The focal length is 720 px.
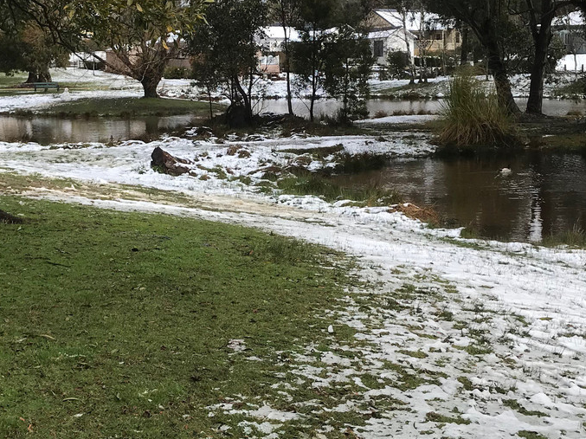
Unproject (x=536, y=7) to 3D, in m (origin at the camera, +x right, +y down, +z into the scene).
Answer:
(13.75, -12.01, 41.04)

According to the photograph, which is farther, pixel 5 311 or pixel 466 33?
pixel 466 33

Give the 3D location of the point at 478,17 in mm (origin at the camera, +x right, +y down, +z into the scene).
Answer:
(8339, -9096, 32609)

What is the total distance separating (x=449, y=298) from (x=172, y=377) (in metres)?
3.79

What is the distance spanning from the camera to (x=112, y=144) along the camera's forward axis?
79.7 feet

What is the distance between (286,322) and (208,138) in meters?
20.7

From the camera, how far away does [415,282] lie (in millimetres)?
8730

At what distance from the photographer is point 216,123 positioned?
102 feet

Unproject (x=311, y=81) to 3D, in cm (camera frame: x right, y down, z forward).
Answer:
(77, -584, 3053)

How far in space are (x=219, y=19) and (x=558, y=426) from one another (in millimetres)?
24687

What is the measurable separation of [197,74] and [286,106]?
43.8ft

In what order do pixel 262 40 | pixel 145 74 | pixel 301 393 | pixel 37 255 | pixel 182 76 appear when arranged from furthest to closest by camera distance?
1. pixel 182 76
2. pixel 145 74
3. pixel 262 40
4. pixel 37 255
5. pixel 301 393

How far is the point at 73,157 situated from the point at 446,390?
17.7 m

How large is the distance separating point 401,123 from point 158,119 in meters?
12.9

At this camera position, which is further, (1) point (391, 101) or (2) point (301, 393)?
(1) point (391, 101)

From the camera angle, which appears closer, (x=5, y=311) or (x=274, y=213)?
(x=5, y=311)

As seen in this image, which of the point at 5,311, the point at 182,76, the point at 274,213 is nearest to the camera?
the point at 5,311

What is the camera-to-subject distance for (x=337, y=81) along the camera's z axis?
30263 millimetres

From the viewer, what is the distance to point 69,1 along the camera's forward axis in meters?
6.98

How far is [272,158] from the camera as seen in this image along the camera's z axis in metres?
21.7

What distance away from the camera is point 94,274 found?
25.0ft

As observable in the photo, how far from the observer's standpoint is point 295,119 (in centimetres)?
3072

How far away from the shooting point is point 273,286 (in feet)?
26.0
